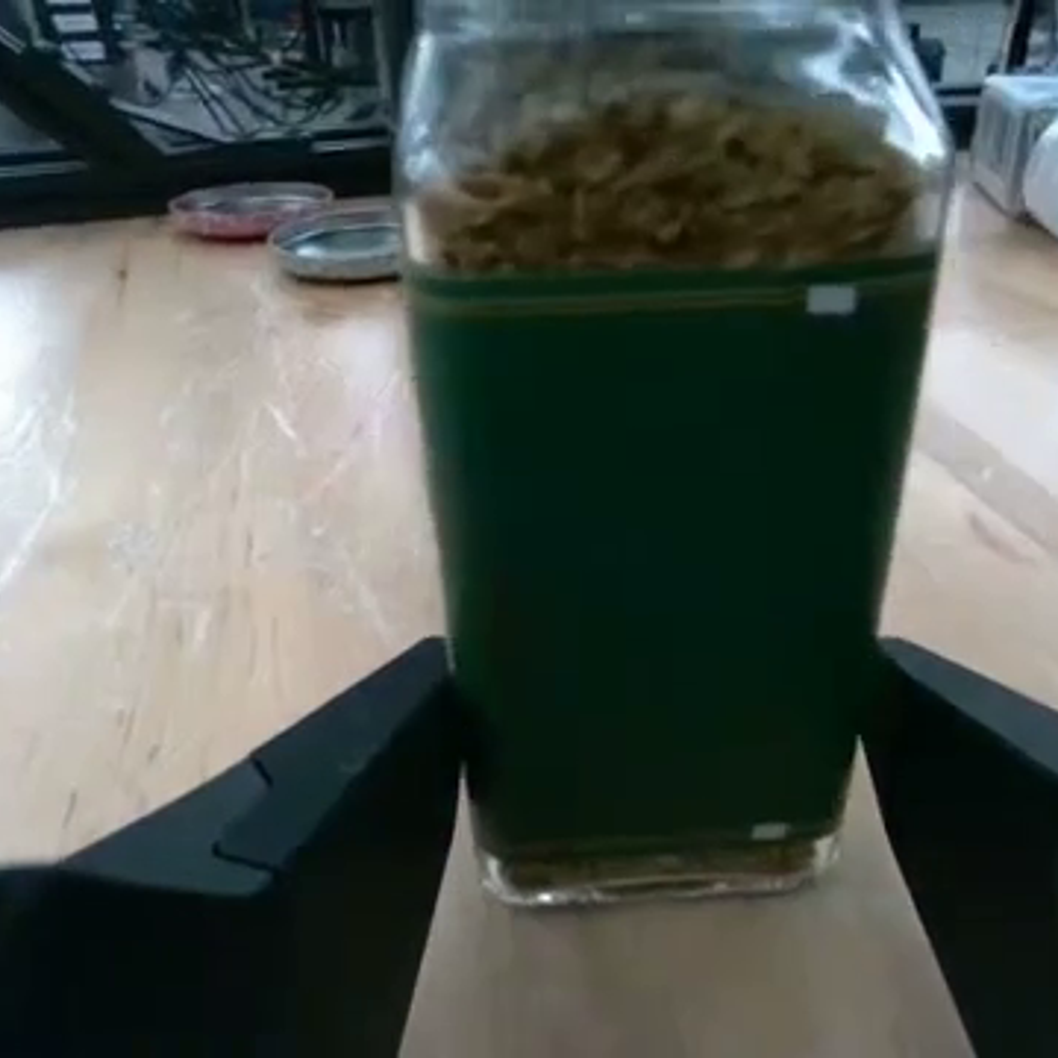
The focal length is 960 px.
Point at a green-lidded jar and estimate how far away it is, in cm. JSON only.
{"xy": [674, 160], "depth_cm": 6.8}
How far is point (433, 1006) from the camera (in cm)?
10.0
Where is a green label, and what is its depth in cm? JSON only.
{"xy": [668, 412], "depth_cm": 7.8}
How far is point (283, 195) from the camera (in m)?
0.383
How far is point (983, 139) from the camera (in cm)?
38.1
